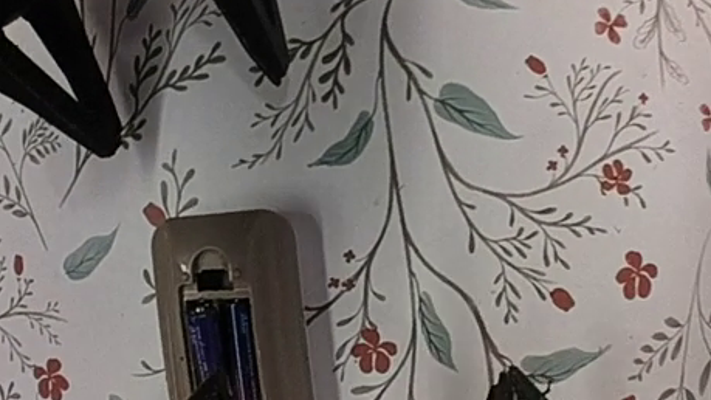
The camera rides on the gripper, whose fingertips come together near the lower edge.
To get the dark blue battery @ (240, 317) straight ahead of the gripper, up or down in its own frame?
Down.
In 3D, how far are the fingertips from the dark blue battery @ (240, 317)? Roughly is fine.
69 millimeters.
